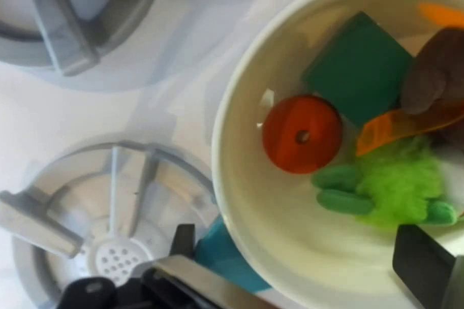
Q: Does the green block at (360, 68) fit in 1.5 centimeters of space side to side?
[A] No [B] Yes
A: A
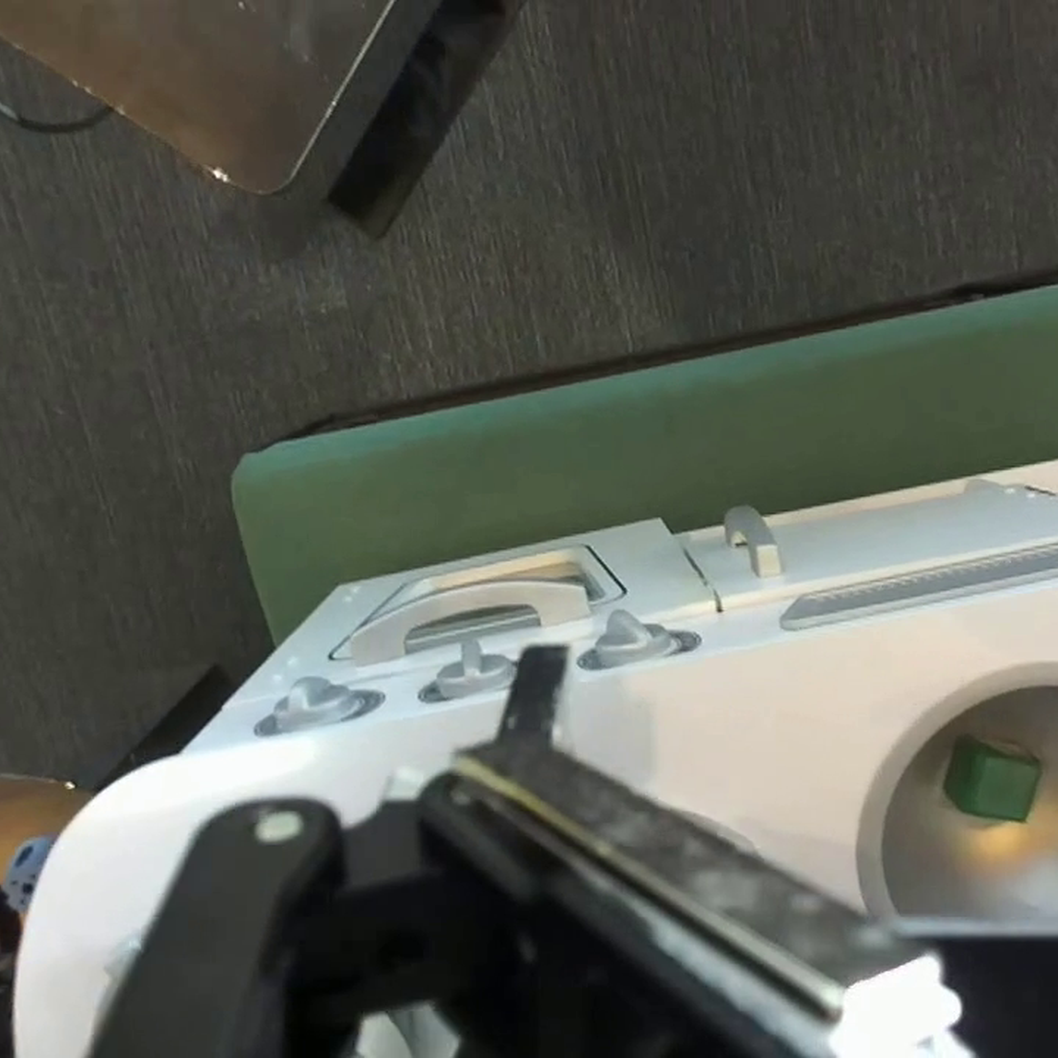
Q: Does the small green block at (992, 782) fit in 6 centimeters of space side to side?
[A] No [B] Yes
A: B
